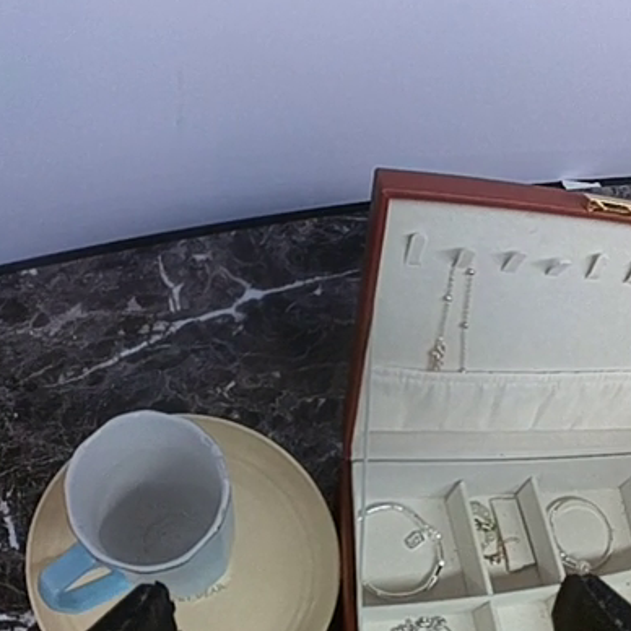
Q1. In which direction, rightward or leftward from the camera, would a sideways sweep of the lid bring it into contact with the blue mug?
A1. leftward

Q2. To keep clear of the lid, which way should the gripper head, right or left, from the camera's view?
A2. left

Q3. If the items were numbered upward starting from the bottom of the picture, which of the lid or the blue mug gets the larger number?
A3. the lid

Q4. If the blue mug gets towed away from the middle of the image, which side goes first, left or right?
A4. left

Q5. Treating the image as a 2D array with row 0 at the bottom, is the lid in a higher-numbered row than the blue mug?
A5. yes

